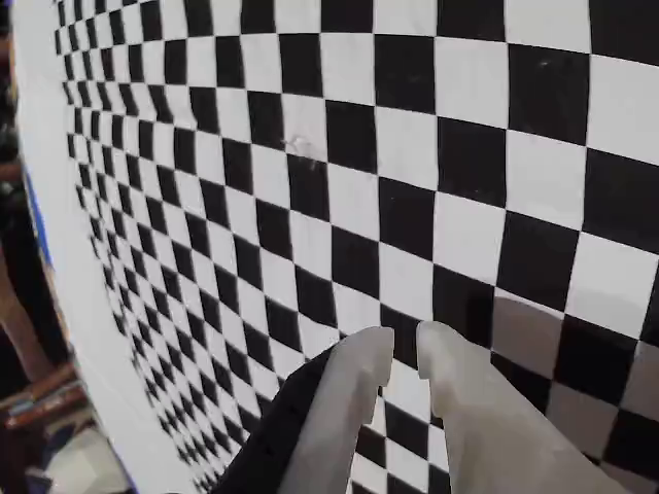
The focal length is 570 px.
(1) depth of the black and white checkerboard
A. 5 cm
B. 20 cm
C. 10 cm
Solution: B.
